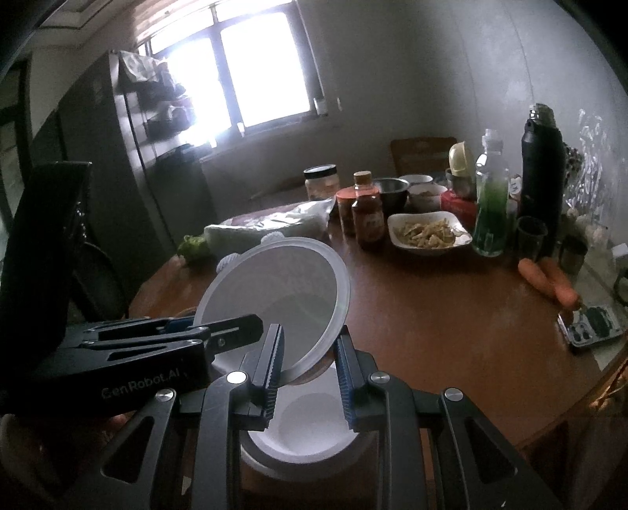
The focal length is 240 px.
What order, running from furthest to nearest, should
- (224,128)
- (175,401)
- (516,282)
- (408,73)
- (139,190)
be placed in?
(224,128) → (408,73) → (139,190) → (516,282) → (175,401)

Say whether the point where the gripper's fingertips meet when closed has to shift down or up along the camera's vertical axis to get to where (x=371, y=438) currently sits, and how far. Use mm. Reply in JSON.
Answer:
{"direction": "down", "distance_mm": 97}

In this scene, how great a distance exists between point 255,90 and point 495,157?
4.935 feet

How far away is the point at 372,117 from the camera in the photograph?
1200 millimetres

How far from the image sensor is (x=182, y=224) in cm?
111.6

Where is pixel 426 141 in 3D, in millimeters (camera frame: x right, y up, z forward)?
(651, 712, 1105)

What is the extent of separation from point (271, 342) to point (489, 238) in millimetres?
433

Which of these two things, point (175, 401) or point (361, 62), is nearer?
point (175, 401)

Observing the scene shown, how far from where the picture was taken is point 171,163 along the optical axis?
0.946 m

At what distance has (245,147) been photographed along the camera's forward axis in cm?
133.1

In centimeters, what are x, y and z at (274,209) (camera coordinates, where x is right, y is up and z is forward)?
(-12.9, 21.3, 85.4)

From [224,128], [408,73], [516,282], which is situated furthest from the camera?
[224,128]

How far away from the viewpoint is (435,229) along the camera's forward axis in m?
0.443

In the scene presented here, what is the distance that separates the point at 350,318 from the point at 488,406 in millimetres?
224

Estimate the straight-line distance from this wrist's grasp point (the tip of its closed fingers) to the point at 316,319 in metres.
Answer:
0.040

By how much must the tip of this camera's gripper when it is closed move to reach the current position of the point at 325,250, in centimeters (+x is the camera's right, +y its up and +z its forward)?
(0.9, 4.8, 2.3)

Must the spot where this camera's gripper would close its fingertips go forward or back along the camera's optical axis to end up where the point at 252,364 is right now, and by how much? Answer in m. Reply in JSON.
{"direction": "back", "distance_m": 0.040}

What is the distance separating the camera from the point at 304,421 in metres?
0.213

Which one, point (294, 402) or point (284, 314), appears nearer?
point (284, 314)

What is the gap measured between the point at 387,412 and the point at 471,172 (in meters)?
0.510

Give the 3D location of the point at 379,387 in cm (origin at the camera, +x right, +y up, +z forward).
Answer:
(2.4, -4.0, 7.3)

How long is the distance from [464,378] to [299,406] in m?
0.188

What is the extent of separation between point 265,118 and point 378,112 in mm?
708

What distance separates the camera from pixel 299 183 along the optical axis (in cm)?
143.3

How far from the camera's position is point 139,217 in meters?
0.863

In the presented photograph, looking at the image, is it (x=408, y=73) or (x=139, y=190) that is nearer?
(x=139, y=190)

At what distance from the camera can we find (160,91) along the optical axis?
789 millimetres
